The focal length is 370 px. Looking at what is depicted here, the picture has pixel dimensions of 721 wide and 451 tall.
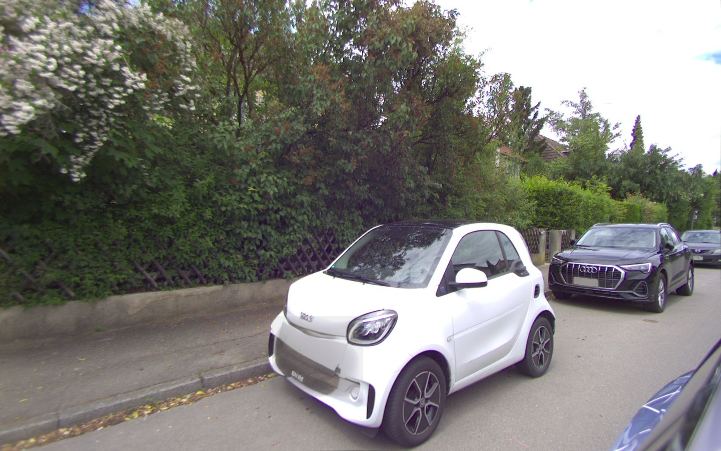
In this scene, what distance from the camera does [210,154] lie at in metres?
5.37

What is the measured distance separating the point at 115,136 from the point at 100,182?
30.1 inches

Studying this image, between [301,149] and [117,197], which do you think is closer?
[117,197]

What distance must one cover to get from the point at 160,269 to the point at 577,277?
7.10 metres

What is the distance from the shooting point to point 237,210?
208 inches

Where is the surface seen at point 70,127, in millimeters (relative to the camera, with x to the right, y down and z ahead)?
(-2750, -867, 3595)

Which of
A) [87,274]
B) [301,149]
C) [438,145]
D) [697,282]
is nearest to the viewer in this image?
[87,274]

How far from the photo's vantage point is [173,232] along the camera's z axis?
4.94 meters

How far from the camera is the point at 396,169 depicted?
7.15 m

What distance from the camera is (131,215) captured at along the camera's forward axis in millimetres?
4715

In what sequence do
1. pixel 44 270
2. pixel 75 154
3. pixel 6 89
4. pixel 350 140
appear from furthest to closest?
pixel 350 140 → pixel 44 270 → pixel 75 154 → pixel 6 89

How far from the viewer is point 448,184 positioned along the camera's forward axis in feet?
28.6

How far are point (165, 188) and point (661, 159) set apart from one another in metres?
30.4

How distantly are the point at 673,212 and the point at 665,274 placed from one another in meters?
24.2

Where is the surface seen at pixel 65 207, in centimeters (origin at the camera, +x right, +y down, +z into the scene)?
(-331, -15, 425)

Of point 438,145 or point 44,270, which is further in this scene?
point 438,145

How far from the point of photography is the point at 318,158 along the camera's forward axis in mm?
6578

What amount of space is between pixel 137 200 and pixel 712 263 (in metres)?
20.8

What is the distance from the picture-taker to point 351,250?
3951mm

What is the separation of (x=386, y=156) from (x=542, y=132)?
134ft

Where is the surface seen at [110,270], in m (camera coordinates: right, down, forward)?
(-2.99, 0.57, 4.54)

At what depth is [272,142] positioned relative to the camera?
5652 millimetres

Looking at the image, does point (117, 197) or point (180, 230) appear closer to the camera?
point (117, 197)
